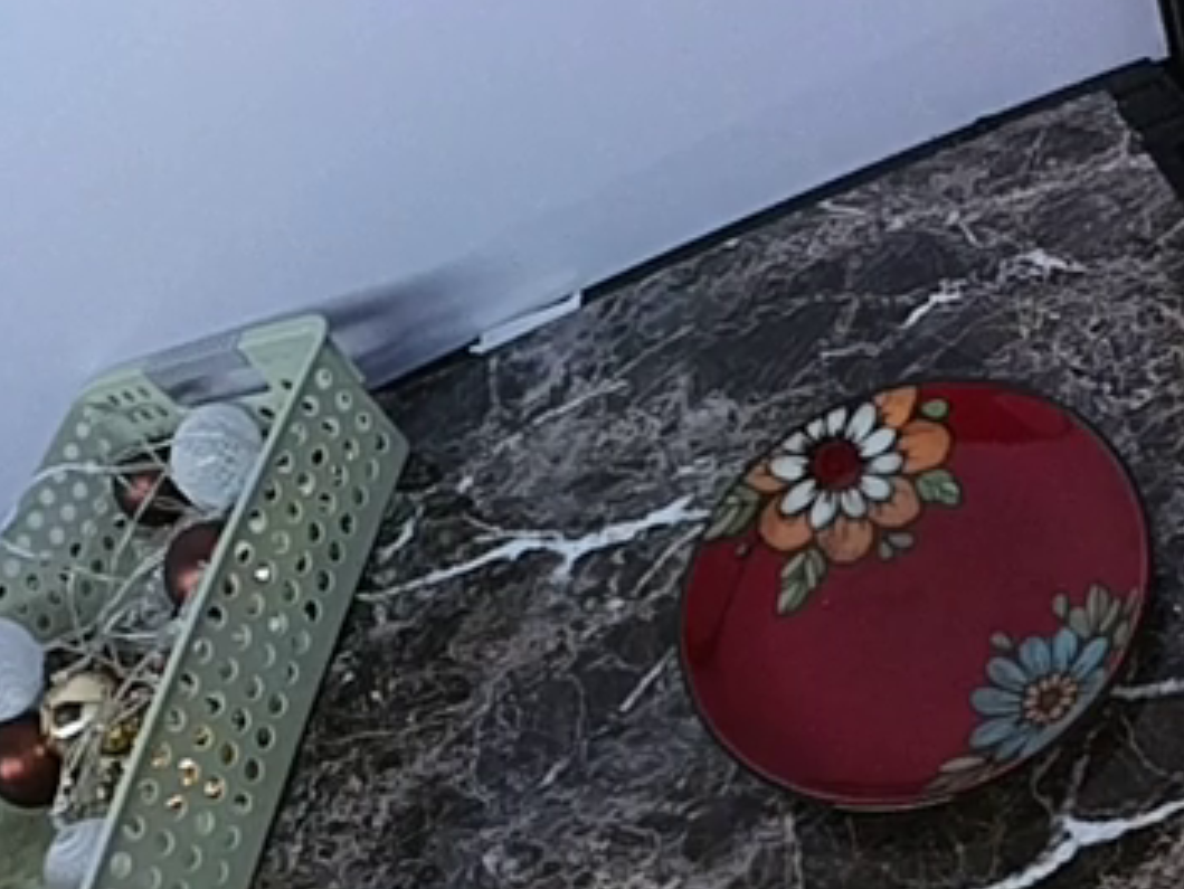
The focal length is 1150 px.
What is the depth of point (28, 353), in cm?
56.5
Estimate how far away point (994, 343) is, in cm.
42.5
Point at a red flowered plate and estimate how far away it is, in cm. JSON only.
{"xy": [917, 588], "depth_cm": 37.1}
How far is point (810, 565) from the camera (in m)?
0.39
